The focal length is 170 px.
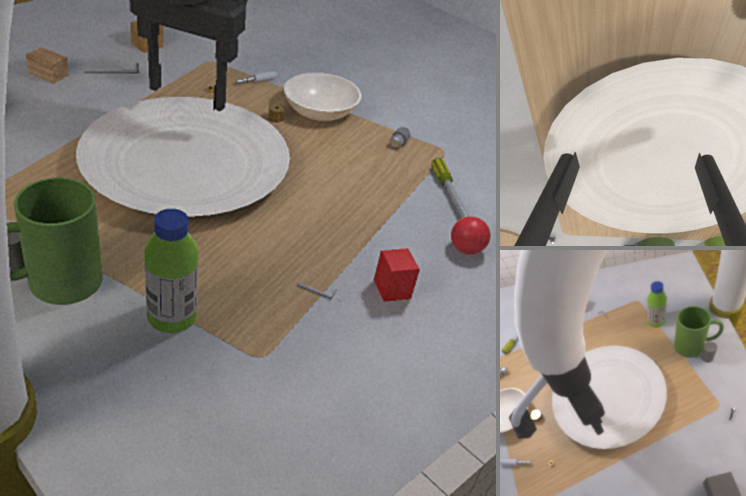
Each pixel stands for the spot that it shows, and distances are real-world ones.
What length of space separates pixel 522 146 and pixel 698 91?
0.623ft

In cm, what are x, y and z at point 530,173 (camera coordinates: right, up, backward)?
(-11.3, -6.2, -22.6)

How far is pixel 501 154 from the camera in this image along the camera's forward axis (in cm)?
20.9

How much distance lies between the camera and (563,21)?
122mm

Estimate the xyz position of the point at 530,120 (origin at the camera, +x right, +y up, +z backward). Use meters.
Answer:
(-0.089, 0.003, -0.177)

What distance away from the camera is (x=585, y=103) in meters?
0.14

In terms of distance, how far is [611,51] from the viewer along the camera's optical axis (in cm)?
13.0

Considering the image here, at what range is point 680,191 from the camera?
0.737 ft

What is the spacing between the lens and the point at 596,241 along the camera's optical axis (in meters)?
0.34

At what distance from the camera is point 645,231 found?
0.26 metres

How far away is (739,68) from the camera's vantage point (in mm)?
107

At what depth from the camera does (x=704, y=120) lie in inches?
6.10

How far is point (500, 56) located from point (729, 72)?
0.17 meters

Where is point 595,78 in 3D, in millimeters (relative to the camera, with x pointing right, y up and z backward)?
(-22, 38, -144)

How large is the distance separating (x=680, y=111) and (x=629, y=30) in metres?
0.08
